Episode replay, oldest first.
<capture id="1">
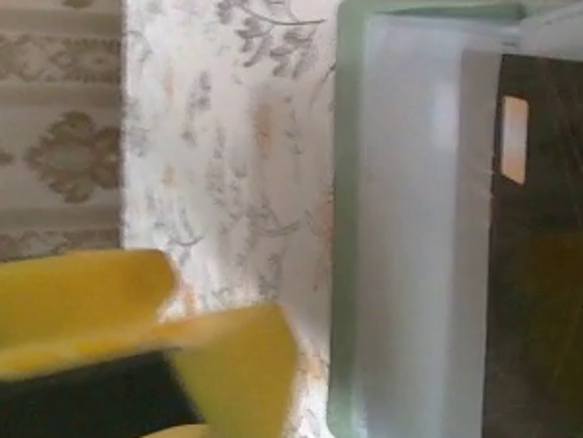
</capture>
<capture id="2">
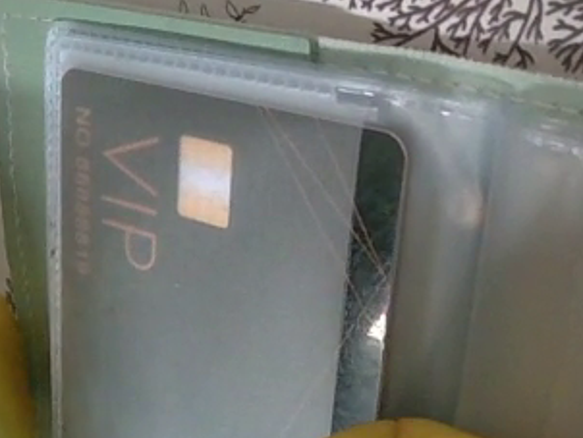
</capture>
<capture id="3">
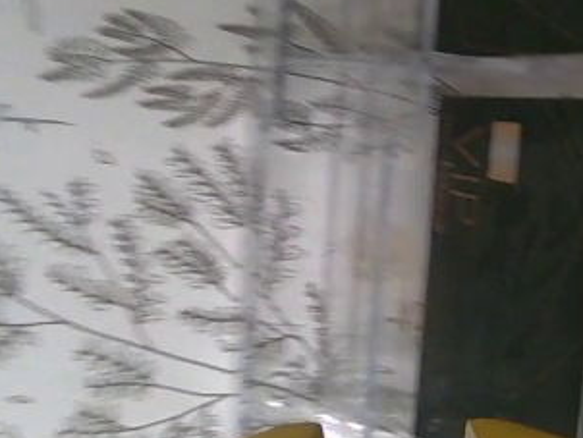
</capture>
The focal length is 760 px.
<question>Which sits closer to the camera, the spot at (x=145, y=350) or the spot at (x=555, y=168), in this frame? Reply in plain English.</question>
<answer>It looks like the spot at (x=555, y=168) is nearer.</answer>
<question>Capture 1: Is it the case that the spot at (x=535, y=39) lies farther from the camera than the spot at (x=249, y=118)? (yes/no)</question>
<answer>no</answer>
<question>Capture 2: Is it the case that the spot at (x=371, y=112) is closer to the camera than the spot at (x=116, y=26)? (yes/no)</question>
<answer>yes</answer>
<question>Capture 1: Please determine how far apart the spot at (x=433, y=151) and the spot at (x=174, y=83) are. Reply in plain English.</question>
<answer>About 250 mm apart.</answer>
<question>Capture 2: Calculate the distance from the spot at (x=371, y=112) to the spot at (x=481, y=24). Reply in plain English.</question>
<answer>About 17 mm apart.</answer>
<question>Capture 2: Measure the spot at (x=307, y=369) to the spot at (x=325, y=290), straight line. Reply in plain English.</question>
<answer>Around 12 mm.</answer>
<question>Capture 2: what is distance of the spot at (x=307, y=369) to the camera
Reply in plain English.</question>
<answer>Roughly 104 mm.</answer>
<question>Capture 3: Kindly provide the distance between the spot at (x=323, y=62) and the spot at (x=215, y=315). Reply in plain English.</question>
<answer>66 mm</answer>
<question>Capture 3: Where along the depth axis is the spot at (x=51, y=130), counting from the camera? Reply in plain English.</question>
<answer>I'd say 179 mm.</answer>
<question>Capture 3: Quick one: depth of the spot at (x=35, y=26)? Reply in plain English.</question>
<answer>176 mm from the camera.</answer>
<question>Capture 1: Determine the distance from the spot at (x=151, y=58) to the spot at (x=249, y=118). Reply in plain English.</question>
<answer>169 mm or so.</answer>
